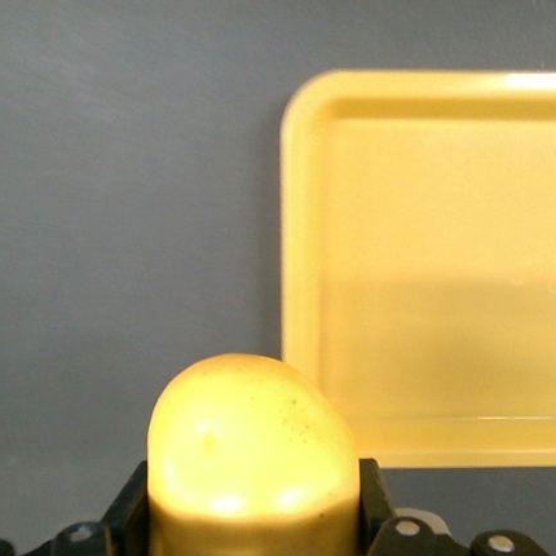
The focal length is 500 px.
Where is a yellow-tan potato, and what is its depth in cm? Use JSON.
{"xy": [248, 472], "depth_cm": 13.0}
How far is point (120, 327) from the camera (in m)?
0.36
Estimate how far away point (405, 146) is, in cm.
33.0
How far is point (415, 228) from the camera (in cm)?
34.4
